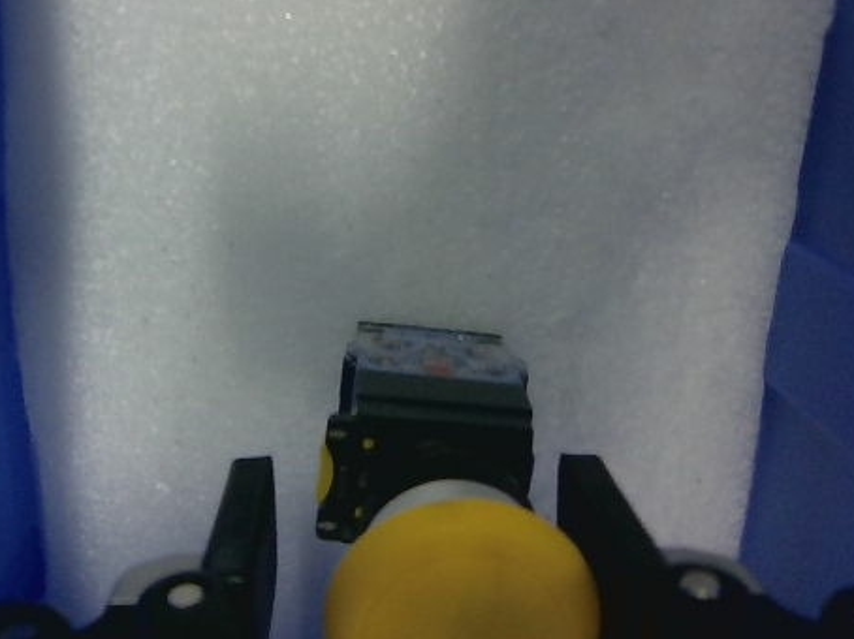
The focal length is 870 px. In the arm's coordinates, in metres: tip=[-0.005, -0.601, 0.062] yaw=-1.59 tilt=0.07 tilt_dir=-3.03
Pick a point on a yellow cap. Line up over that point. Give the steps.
Yellow cap: at (463, 576)
Spot straight below the gripper: (401, 423)
Offset right in the picture: about 0.004 m
Offset up in the picture: about 0.013 m, after correcting for the viewing angle (in raw pixels, the point is below the landing spot)
Picture right, in the arm's axes = (cos(yaw), sin(yaw)) = (cos(-1.59), sin(-1.59)) = (-0.019, -1.000)
Picture up, in the arm's axes = (-sin(yaw), cos(yaw)) = (1.000, -0.019)
Move = offset right * picture right + offset up * picture up = 0.004 * (-0.019, -1.000) + 0.013 * (1.000, -0.019) = (0.013, -0.004) m
Goal = tip + move = (-0.005, -0.601) + (0.013, -0.004) = (0.008, -0.605) m
Distance to move = sqrt(0.013^2 + (-0.004)^2) = 0.014 m
Lined up to begin with (within 0.02 m)? 0.014 < 0.02, so yes
